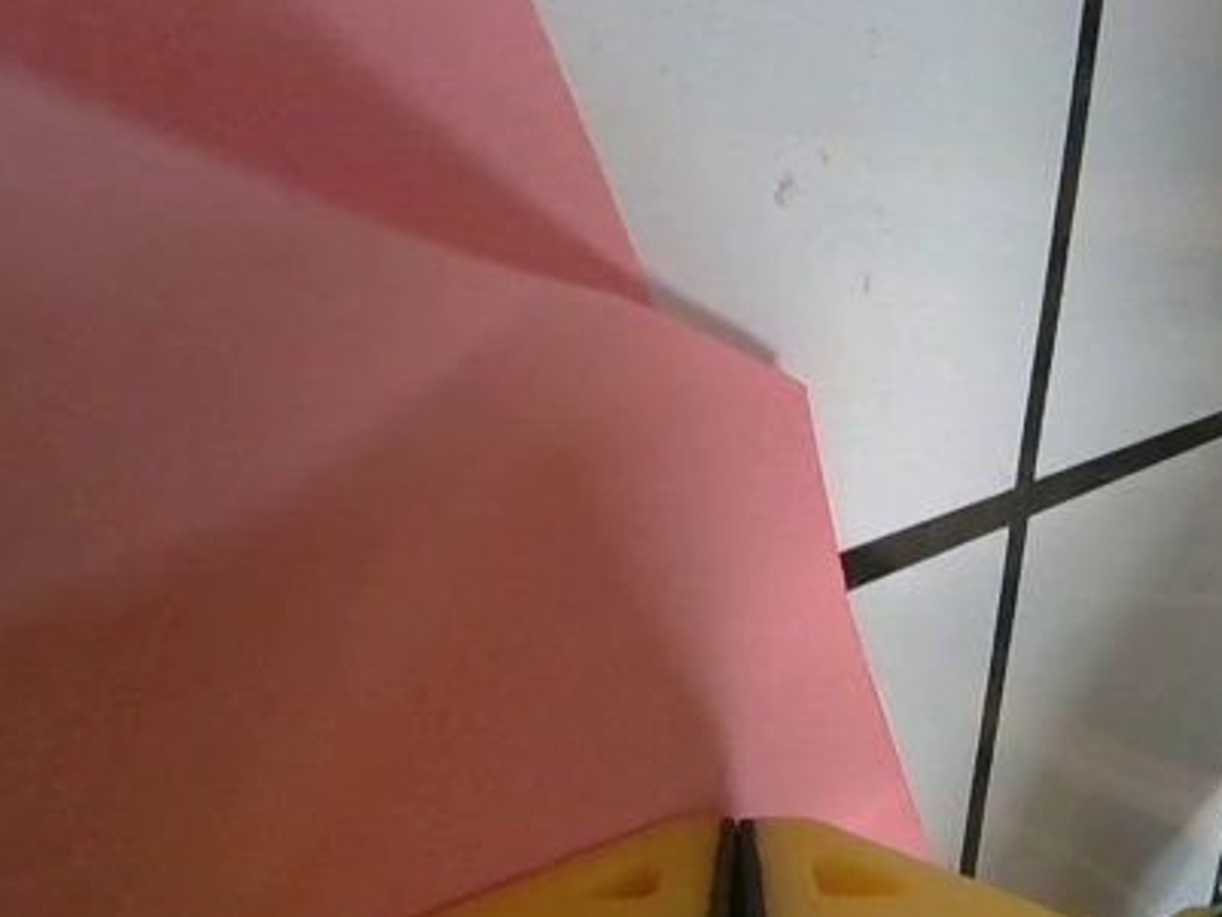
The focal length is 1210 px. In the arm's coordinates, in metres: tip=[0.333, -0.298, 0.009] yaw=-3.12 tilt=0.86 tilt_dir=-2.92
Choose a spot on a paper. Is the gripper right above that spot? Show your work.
Paper: at (269, 552)
Going straight down, the gripper lands at: (706, 851)
Error right in the image ≈ -0.033 m
Error up in the image ≈ 0.038 m
Image right, in the arm's axes = (cos(yaw), sin(yaw)) = (cos(-3.12), sin(-3.12)) = (-1.000, -0.022)
Image up, in the arm's axes = (-sin(yaw), cos(yaw)) = (0.022, -1.000)
Move = error right × image right + error up × image up = -0.033 × (-1.000, -0.022) + 0.038 × (0.022, -1.000) = (0.034, -0.037) m
New position = tip + move = (0.333, -0.298) + (0.034, -0.037) = (0.367, -0.335) m
Distance to move = √(0.034² + (-0.037)²) = 0.050 m
Lined up (within 0.02 m)? 0.050 ≥ 0.02, so no
